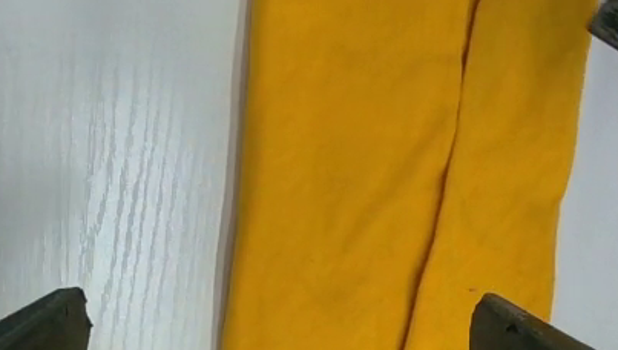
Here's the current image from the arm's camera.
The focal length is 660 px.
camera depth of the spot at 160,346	230 millimetres
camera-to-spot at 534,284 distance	363 millimetres
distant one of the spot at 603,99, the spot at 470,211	the spot at 603,99
